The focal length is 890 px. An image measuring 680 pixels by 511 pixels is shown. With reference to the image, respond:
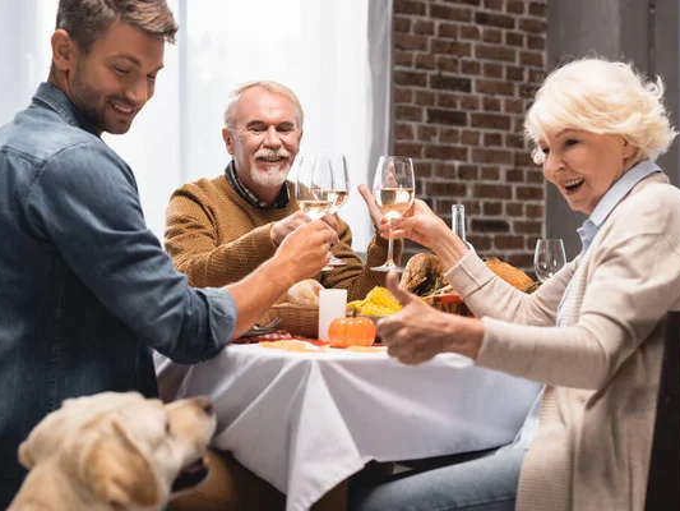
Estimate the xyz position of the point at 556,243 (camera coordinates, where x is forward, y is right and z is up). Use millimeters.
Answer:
(2180, 533, 30)

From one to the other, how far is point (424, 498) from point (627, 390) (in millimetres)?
375

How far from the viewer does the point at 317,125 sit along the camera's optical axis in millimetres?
4011

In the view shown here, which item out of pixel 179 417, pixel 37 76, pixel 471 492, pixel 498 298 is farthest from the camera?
pixel 37 76

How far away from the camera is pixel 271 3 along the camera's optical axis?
3879 millimetres

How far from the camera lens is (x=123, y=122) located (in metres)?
1.70

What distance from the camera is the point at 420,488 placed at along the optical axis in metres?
1.49

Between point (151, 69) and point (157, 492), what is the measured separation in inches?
34.7

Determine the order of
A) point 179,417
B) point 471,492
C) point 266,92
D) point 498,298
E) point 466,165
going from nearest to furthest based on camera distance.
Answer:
point 179,417 < point 471,492 < point 498,298 < point 266,92 < point 466,165

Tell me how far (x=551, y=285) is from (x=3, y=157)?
1111 mm

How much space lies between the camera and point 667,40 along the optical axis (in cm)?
413

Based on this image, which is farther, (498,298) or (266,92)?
(266,92)

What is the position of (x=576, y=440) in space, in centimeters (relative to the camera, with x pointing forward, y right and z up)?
(142, 38, -30)

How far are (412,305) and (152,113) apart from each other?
259 centimetres

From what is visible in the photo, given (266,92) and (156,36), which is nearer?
(156,36)

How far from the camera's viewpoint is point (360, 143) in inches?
161

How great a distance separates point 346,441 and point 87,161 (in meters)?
0.62

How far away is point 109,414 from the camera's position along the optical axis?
1.14 metres

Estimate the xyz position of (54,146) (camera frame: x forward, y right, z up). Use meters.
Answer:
(1.46, -0.47, 0.18)

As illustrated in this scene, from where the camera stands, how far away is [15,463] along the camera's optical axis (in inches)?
57.0

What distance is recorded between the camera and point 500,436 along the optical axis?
1640 millimetres

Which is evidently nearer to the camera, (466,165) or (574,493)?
(574,493)

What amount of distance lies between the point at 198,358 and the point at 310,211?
46cm
